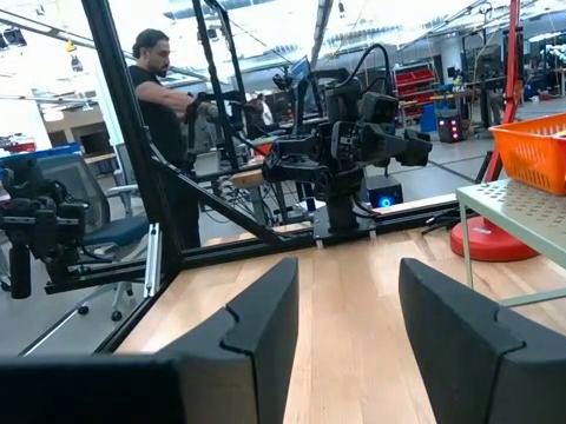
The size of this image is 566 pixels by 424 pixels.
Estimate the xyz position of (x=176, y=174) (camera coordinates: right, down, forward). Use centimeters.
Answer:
(-20.7, -7.3, 77.2)

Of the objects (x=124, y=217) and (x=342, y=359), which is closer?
(x=342, y=359)

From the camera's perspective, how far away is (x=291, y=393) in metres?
0.382

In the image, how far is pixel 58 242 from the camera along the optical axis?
689mm

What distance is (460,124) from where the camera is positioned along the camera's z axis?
19.298 feet

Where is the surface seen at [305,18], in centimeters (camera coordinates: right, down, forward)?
(31.7, -258.8, 506.3)

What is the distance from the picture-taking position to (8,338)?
273.9 centimetres

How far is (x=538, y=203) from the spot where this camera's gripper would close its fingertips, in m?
0.288

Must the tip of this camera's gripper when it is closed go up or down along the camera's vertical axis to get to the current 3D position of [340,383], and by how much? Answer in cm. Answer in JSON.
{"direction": "down", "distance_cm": 15.4}

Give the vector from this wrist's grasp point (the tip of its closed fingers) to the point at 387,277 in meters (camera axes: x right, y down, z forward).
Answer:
(0.140, 0.082, 0.466)

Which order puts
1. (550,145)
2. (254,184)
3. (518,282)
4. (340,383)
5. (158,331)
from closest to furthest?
(550,145)
(340,383)
(518,282)
(158,331)
(254,184)

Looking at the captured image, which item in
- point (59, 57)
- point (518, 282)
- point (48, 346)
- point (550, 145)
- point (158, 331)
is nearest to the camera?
point (550, 145)

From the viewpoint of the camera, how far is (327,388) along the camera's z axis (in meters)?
0.378

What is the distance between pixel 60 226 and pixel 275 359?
71.1cm

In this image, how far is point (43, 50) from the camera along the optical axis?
181.96 inches

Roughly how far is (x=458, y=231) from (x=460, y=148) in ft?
17.773

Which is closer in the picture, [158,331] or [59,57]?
[158,331]

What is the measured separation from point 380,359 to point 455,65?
607.2 cm

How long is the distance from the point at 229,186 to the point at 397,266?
1.676 metres

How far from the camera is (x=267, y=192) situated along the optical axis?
7.069 ft

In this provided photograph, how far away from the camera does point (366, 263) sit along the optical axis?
0.640m

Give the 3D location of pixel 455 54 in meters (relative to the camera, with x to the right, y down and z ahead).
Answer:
(2.546, -2.319, 5.383)

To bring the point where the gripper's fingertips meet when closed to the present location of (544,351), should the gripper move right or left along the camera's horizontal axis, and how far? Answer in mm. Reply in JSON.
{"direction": "right", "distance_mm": 19}

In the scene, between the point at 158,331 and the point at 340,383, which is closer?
the point at 340,383

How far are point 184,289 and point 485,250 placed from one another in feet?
1.687

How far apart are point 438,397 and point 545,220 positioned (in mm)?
257

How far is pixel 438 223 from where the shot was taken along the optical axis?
28.57 inches
